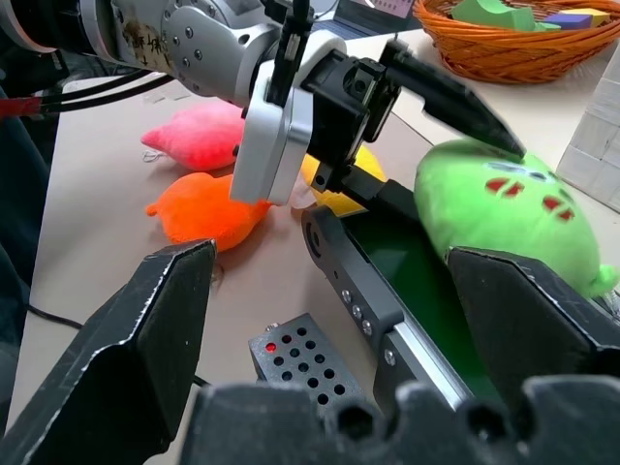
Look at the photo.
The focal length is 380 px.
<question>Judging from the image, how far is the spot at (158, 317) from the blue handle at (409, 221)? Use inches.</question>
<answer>The camera can't see the blue handle from here.</answer>
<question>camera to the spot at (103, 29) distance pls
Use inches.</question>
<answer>Measured from the camera, the spot at (103, 29) is 8.8 inches away.</answer>
